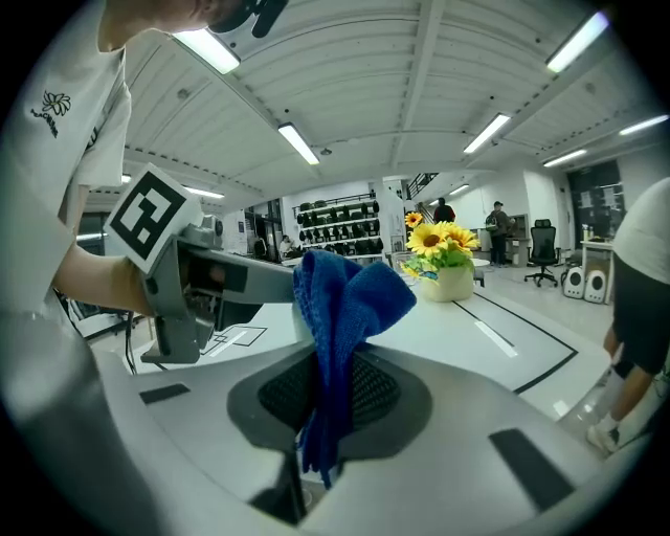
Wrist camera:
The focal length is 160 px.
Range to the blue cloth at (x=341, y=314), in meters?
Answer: 0.096 meters
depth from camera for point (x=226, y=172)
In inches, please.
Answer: 106.2 inches
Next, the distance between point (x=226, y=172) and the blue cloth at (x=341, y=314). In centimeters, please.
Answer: 405.3 centimeters
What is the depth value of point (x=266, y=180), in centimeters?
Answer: 355.6 centimeters
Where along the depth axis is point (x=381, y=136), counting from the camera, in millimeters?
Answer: 2216 millimeters
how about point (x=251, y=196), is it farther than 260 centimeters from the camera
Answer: yes
